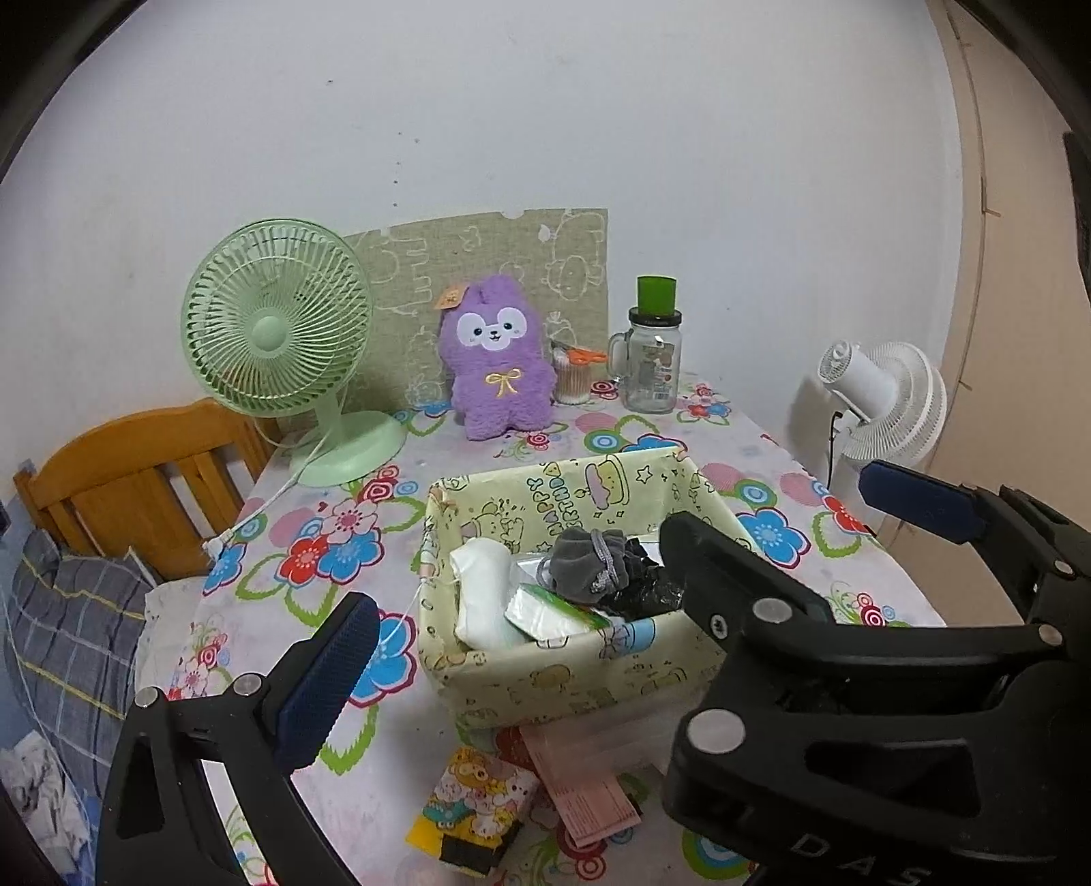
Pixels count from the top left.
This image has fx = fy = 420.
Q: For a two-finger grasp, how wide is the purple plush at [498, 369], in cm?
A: 13 cm or so.
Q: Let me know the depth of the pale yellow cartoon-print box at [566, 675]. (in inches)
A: I'd say 8 in.
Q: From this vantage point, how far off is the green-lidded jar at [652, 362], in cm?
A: Maybe 53 cm.
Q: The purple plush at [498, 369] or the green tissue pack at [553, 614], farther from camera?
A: The purple plush, it's more distant.
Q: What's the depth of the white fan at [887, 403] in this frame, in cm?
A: That's 58 cm.
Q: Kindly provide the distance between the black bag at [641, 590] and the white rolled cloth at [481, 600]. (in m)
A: Roughly 0.11 m.
